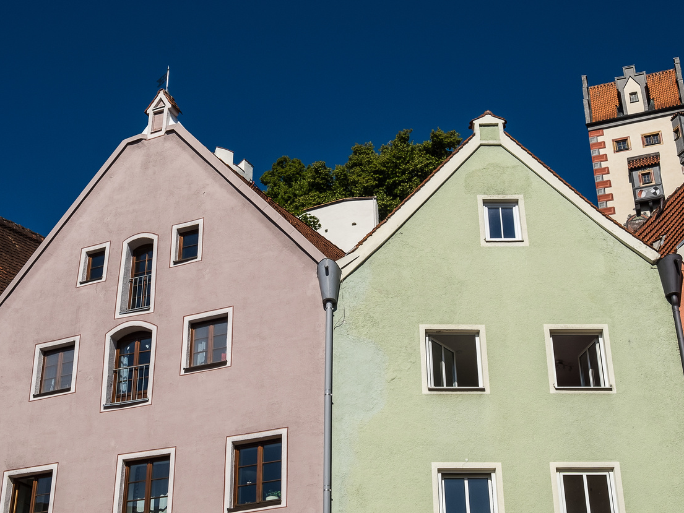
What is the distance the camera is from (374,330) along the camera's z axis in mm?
26499

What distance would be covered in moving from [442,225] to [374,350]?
403cm

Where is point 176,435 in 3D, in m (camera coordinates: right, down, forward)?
(-3.87, 4.18, 26.47)

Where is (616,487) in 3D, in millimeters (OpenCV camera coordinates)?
(5802, 4888, 24130)

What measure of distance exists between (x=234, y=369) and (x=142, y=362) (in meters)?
2.99

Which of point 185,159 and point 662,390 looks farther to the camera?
point 185,159

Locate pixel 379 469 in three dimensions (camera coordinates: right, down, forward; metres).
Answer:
(0.81, 4.57, 24.42)

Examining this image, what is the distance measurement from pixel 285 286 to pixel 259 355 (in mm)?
1926

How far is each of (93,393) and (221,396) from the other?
374 centimetres

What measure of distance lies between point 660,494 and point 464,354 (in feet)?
17.5

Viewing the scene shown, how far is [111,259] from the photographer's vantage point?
30.6m

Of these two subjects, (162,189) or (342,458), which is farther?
(162,189)

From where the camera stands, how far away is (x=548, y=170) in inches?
1154

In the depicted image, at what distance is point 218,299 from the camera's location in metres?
28.2

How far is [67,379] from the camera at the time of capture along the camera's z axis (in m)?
29.0

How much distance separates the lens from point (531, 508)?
2381 centimetres

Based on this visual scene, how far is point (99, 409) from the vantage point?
27.7 m

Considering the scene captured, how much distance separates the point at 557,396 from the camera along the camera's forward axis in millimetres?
25335

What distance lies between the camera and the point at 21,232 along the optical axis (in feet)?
132

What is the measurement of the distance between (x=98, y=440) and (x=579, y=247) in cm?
1255

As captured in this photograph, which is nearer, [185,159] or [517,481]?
[517,481]
